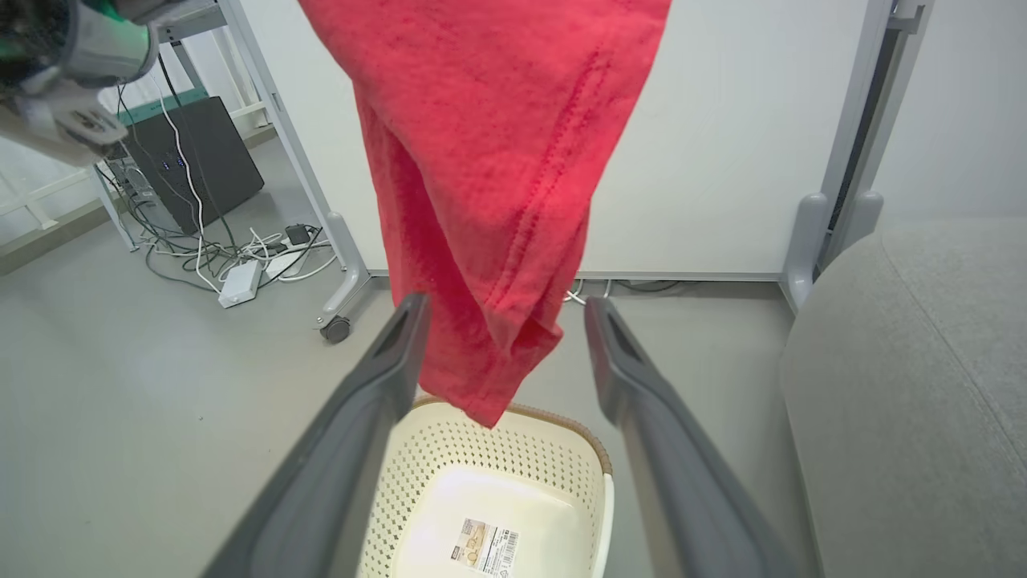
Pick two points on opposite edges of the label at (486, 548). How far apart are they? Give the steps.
Real span: about 8.0 cm
Edges: (456, 540), (514, 557)
Span in pixels = sqrt((514 - 456)^2 + (557 - 540)^2) = 60 px
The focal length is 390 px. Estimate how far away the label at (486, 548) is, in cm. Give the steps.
Depth = focal length * real span / span in pixels = 390 * 8.0 / 60 = 52.0 cm
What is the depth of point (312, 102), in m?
0.754
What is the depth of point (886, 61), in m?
0.500
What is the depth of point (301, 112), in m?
0.774
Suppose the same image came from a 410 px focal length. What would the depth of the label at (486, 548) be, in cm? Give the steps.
Depth = focal length * real span / span in pixels = 410 * 8.0 / 60 = 54.7 cm
